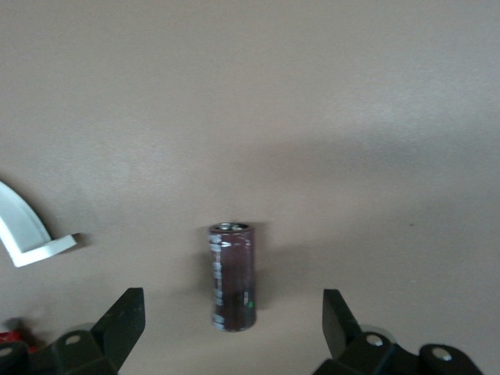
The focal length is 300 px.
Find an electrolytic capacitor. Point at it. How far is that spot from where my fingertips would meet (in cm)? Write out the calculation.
Where the fingertips would meet: at (233, 305), depth ≈ 16.4 cm
Electrolytic capacitor: at (233, 277), depth ≈ 17.9 cm
Ahead = object depth - fingertip depth = 17.9 - 16.4 = 1.5 cm
Right of the fingertips ≈ -0.1 cm
Down from the fingertips ≈ -1.1 cm
Straight-line distance = √(ahead² + right² + down²) = √(1.5² + (-0.1)² + (-1.1)²) = 1.9 cm
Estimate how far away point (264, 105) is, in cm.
19.8
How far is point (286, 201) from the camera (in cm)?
20.3
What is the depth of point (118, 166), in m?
0.201
